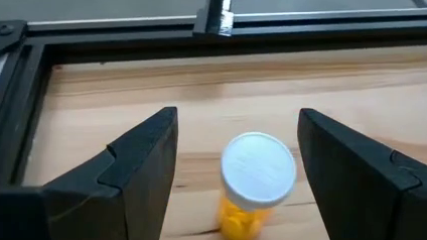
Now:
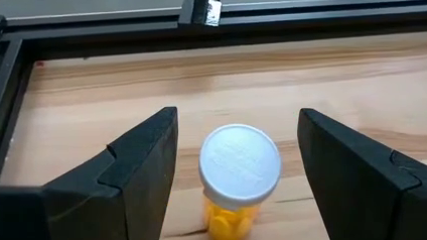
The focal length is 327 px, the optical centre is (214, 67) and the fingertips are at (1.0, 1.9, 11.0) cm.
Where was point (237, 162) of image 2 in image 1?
[255, 167]
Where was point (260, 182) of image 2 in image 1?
[276, 185]
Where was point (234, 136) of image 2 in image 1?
[252, 143]
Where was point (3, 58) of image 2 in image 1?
[26, 62]
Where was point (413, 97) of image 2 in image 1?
[414, 108]
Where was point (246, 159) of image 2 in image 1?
[263, 165]
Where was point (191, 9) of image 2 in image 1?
[206, 19]
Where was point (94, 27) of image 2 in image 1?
[112, 34]
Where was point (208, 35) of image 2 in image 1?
[220, 44]
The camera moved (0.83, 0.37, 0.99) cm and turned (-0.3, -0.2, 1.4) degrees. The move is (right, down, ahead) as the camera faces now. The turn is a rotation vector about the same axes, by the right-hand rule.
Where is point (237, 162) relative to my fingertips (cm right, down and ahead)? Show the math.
Same point in image 1: (255, 167)
Lens distortion: small
With the camera's turn undone = (255, 167) rotated by (0.3, 0.2, -1.4) degrees = (259, 164)
Shift in x = 259 - 237 = 22 px
Pixels from centre = 259 - 214 = 45 px
Depth = (focal length · move right - pixels from centre · move ahead) / shift = (327 · 0.83 - 45 · 0.99) / 22 = (271.41 - 44.55) / 22 = 226.86 / 22 = 10.3 cm
Right of the camera = (x - centre x) · depth / focal length = (237 - 214) · 10.3 / 327 = 0.7 cm
Down from the camera = (y - centre y) · depth / focal length = (162 - 67) · 10.3 / 327 = 3.0 cm
Offset = (right, down, depth) - fingertips = (0.7, 3.0, 10.3) - (1.0, 1.9, 11.0) = (-0.3, 1.1, -0.7) cm
Between the fingers? yes
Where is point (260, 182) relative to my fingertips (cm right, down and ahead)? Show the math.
Same point in image 1: (276, 185)
Lens distortion: small
With the camera's turn undone = (276, 185) rotated by (0.3, 0.2, -1.4) degrees = (280, 182)
Shift in x = 280 - 260 = 20 px
Pixels from centre = 280 - 214 = 66 px
Depth = (focal length · move right - pixels from centre · move ahead) / shift = (327 · 0.83 - 66 · 0.99) / 20 = (271.41 - 65.34) / 20 = 206.07 / 20 = 10.3 cm
Right of the camera = (x - centre x) · depth / focal length = (260 - 214) · 10.3 / 327 = 1.4 cm
Down from the camera = (y - centre y) · depth / focal length = (182 - 67) · 10.3 / 327 = 3.6 cm
Offset = (right, down, depth) - fingertips = (1.4, 3.6, 10.3) - (1.0, 1.9, 11.0) = (0.4, 1.7, -0.7) cm
Between the fingers? maybe
